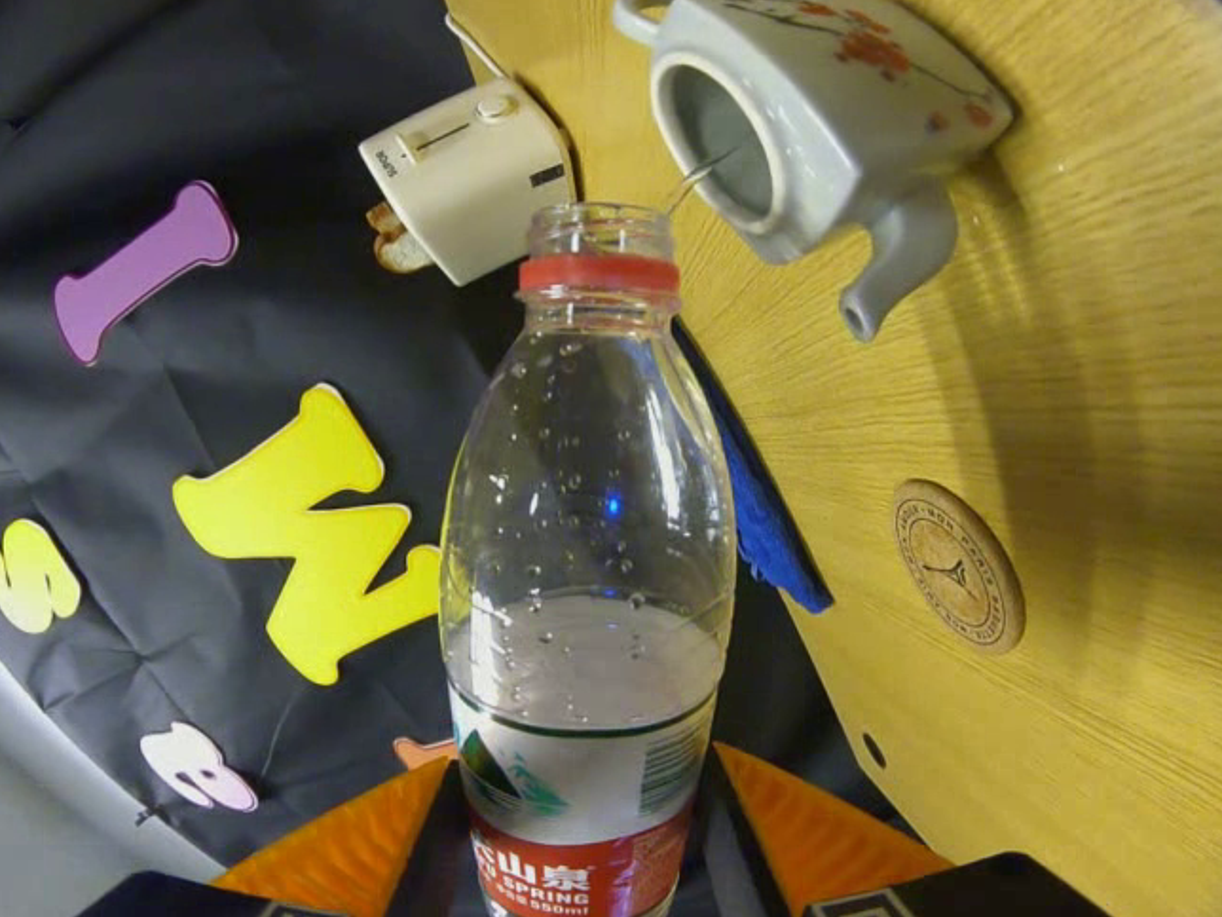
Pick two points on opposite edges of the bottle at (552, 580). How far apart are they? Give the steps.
Actual size ≈ 5.2 cm
Edge pixels: (443, 580), (733, 580)
Apparent size = 733 - 443 = 290 px
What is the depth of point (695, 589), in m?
0.101
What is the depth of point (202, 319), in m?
0.570
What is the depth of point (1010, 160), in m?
0.120
